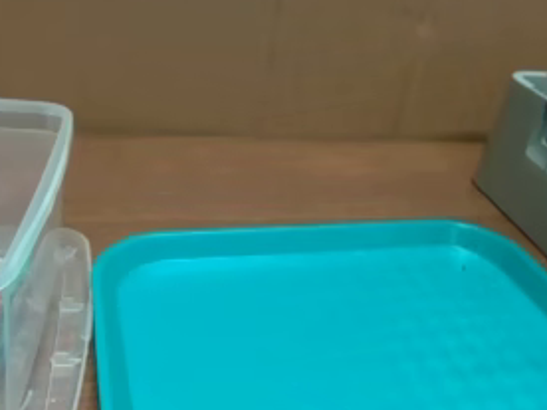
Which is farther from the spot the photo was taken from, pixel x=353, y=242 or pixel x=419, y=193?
pixel x=419, y=193
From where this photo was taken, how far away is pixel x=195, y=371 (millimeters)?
338
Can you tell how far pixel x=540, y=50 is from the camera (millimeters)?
657
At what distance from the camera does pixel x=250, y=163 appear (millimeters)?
580
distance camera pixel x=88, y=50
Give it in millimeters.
567
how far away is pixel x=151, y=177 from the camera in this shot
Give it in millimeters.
533
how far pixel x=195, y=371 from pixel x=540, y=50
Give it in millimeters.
507
